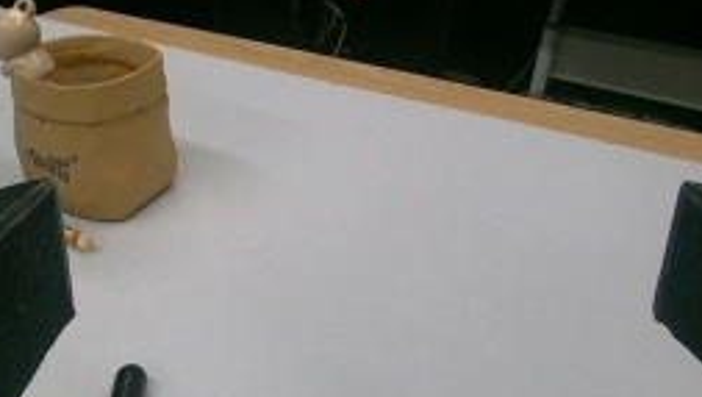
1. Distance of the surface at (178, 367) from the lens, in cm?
23.2 centimeters
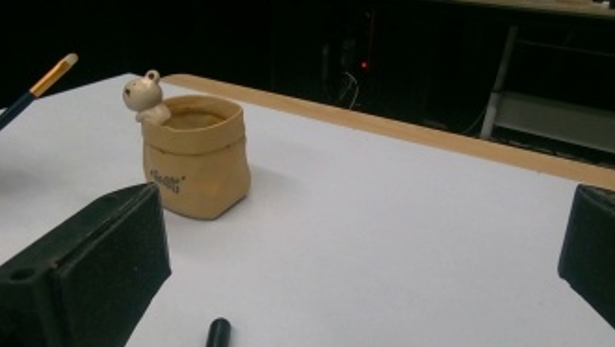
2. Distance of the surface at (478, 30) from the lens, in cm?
164.3 centimeters
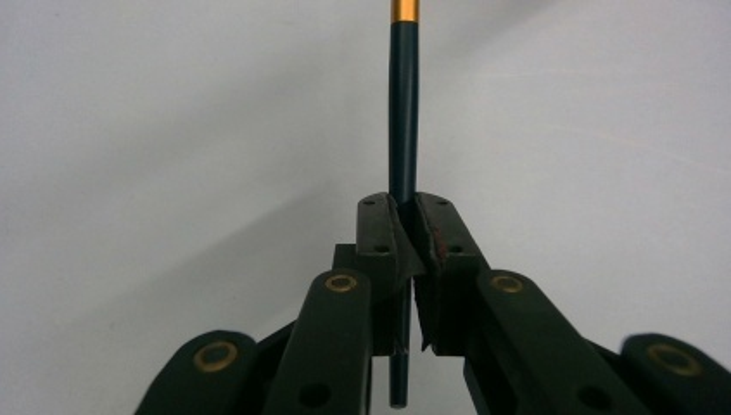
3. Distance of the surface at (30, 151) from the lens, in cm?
13.0 centimeters
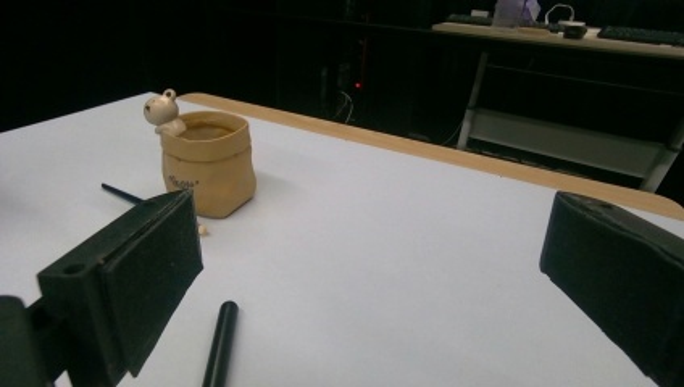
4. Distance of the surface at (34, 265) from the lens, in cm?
26.0 centimeters
